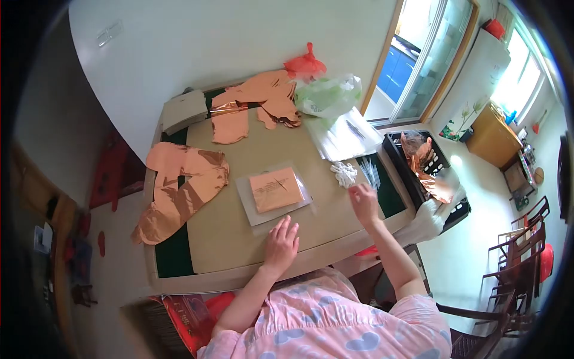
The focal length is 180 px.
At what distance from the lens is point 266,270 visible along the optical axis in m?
0.389

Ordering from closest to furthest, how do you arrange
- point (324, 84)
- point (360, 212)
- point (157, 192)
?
point (360, 212) < point (157, 192) < point (324, 84)

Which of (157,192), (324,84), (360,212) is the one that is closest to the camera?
(360,212)

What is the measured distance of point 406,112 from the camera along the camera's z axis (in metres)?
1.888

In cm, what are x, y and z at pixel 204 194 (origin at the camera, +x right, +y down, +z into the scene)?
(-26.6, 4.9, 51.7)

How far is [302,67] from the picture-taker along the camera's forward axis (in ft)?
2.908

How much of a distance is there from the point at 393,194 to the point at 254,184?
469mm

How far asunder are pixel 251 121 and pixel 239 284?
0.579 m

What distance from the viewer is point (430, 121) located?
2.039 m

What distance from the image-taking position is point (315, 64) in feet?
2.887

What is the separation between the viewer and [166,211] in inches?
18.80

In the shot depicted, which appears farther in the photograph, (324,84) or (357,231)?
(324,84)

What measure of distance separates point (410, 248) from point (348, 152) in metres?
0.669

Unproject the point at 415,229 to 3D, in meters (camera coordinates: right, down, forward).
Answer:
(0.453, 0.191, 0.545)

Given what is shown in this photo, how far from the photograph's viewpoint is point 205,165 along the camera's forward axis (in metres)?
0.564

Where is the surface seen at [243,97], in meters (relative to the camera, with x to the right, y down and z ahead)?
(-0.220, -0.370, 0.768)

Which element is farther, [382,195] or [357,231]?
[382,195]

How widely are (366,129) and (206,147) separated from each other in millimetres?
630

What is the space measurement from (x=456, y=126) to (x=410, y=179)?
2.326m

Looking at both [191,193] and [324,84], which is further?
[324,84]

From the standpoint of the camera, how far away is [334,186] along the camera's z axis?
560mm

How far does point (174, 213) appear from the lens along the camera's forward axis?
0.479 m

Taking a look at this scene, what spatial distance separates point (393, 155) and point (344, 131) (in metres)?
0.216
